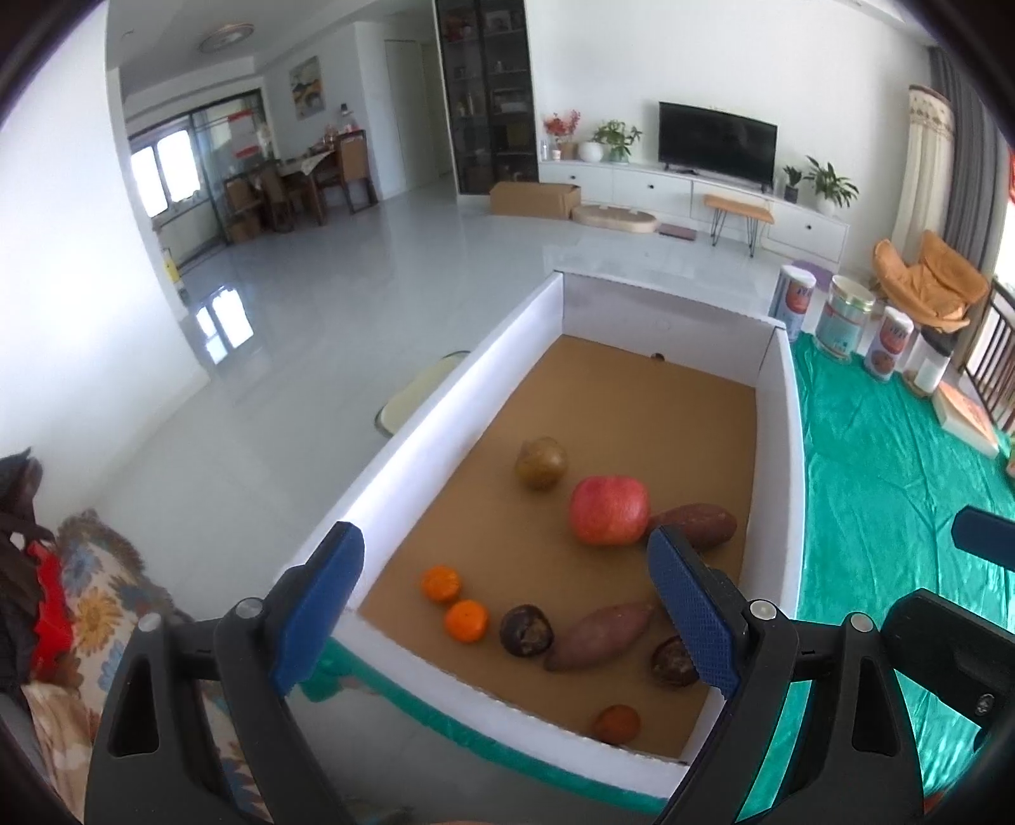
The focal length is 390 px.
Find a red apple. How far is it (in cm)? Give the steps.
Pixel: (608, 505)
Edges: (609, 476), (609, 545)
Size in the image = 545 - 476 = 69 px
Real size ≈ 5.1 cm
Distance = focal length × real size / size in the image = 390 × 5.1 / 69 = 28.8 cm
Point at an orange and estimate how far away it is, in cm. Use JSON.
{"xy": [467, 620], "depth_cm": 25.2}
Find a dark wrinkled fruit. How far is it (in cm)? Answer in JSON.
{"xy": [526, 634], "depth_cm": 24.1}
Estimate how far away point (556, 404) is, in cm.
43.4
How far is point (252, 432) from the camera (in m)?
1.233
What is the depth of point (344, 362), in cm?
148.8
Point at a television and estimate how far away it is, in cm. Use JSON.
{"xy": [696, 138], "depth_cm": 194.7}
